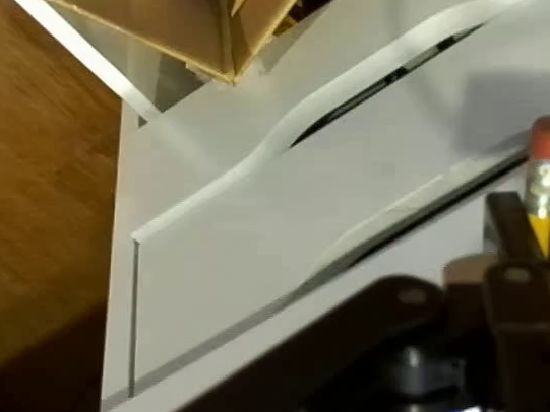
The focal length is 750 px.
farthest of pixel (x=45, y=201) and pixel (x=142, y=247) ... Pixel (x=45, y=201).
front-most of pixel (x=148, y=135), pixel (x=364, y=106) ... Pixel (x=364, y=106).
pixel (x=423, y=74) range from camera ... 0.371 meters.
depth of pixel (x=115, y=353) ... 0.370 meters.
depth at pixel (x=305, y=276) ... 0.322 meters.
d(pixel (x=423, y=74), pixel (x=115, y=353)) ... 0.201 meters.
